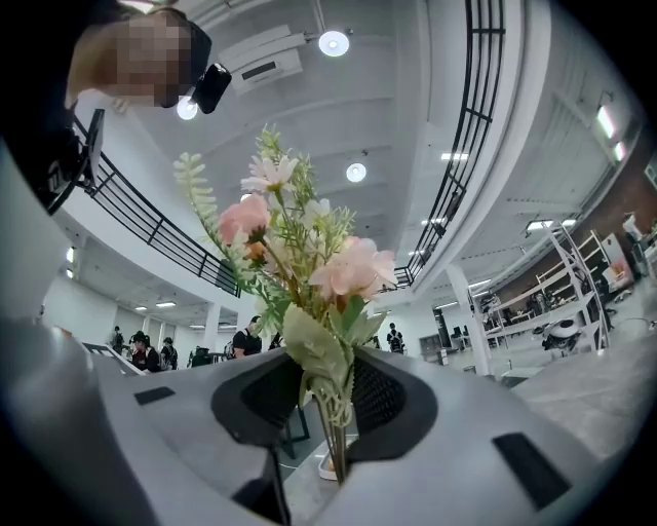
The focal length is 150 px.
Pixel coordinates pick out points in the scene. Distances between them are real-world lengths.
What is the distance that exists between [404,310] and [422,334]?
3.728ft

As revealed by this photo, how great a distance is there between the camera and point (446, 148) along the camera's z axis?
338.7cm

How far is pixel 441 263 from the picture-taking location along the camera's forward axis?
2.937m

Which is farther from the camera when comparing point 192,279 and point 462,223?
point 192,279

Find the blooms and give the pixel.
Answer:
(308,253)

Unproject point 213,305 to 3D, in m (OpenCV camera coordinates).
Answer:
(-3.046, 0.994, 3.471)

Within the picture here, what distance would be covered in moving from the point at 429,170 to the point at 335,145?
3160 mm

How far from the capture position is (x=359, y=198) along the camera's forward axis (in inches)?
210.94

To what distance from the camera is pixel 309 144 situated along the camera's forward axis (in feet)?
11.925

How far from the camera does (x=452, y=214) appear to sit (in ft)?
8.652

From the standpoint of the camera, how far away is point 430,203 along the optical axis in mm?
5184

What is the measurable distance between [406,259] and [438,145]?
5.749 metres

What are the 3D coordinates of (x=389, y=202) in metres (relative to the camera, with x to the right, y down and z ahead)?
(2.305, -2.467, 5.427)

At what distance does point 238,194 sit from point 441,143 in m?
6.729

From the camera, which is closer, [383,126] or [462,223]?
[462,223]

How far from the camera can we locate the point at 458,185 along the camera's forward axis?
2.015 m

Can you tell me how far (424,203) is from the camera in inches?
205.33
